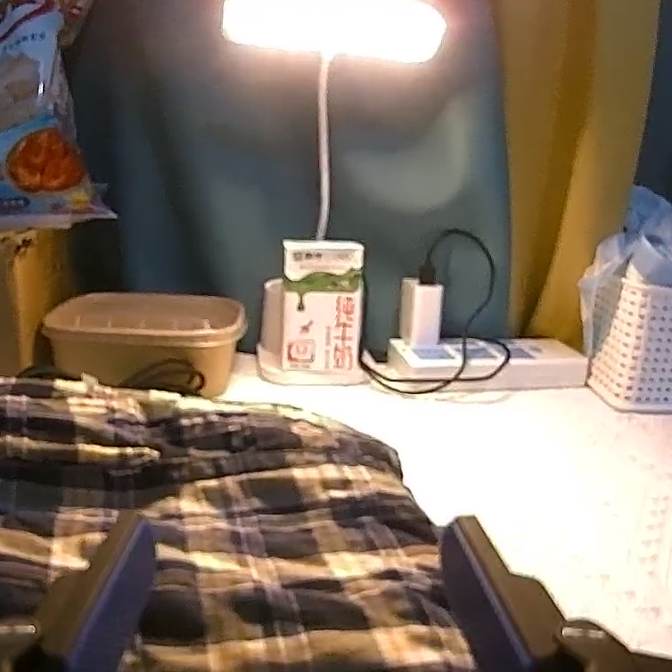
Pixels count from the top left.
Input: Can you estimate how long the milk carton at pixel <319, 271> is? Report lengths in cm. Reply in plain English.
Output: around 11.6cm
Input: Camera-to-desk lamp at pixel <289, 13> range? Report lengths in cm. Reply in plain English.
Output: It's roughly 31.1cm from the lens.
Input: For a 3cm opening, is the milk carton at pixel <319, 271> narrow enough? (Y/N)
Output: N
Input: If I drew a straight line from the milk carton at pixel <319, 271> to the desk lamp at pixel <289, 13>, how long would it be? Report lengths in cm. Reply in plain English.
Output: Roughly 20.5cm in a straight line.
